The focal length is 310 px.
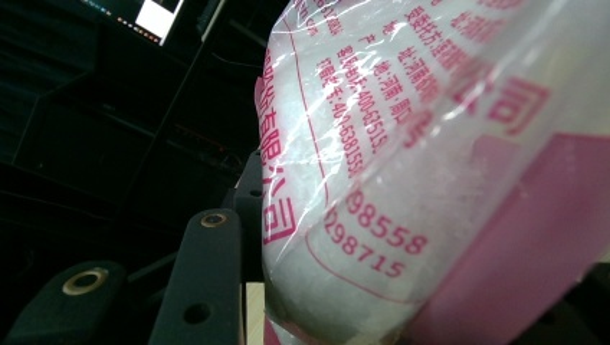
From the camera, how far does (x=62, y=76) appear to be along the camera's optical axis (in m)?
1.778

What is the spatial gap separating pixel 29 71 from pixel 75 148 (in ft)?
2.225

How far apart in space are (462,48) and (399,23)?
15mm

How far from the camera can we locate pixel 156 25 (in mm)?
1492

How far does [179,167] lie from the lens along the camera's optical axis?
148.2cm

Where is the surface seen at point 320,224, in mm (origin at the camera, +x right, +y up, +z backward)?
(3, -11, -63)

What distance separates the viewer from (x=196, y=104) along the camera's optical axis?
173.5 centimetres

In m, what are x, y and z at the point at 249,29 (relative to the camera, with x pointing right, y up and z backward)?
(-0.260, 0.692, -1.505)

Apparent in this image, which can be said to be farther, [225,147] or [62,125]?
[225,147]

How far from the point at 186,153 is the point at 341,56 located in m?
1.988

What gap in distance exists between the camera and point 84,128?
1.499 meters

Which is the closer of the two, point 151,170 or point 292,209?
point 292,209

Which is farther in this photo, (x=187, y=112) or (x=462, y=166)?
(x=187, y=112)

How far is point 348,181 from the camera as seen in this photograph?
2.42 inches

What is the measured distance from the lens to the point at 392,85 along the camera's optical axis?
0.206 ft

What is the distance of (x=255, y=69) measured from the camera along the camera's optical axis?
182.9cm

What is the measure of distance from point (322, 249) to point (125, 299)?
1.60 inches
